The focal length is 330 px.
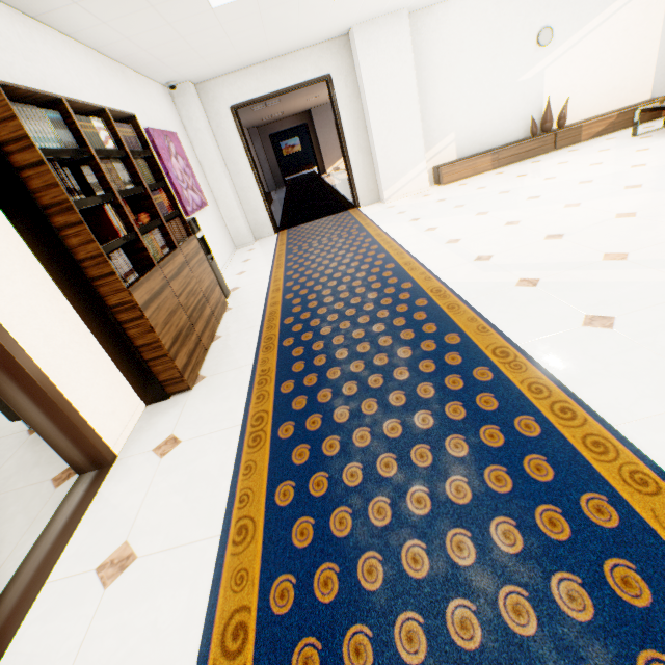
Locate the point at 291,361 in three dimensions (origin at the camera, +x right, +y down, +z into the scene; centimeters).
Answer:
(-34, 24, 277)

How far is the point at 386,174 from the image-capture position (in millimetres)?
6930

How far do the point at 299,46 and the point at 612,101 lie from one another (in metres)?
6.66

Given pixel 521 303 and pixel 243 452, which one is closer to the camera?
pixel 243 452

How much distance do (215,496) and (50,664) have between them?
2.68 feet

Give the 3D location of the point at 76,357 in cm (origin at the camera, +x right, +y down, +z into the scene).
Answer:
(-174, 17, 226)

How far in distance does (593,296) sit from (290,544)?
8.47 feet

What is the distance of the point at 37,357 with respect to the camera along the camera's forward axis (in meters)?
1.99

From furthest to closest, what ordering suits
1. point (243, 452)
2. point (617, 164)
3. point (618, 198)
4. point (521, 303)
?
1. point (617, 164)
2. point (618, 198)
3. point (521, 303)
4. point (243, 452)

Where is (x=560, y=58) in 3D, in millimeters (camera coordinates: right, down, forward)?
(4547, -5458, 6629)

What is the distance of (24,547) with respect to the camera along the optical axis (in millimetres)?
1880

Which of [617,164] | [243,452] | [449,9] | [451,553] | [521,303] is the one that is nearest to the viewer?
[451,553]

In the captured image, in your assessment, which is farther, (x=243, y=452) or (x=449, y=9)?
(x=449, y=9)

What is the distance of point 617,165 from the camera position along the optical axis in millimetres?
4949

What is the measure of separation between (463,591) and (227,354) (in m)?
2.61

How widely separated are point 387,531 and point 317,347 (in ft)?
5.38

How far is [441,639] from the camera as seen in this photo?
1078 mm

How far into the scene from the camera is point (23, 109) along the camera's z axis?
197cm

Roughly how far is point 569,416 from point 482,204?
14.5 feet

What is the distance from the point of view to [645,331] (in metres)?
1.98

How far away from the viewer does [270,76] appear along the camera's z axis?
6285 mm

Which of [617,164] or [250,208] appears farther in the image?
[250,208]

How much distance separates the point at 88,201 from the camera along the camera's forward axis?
7.43ft
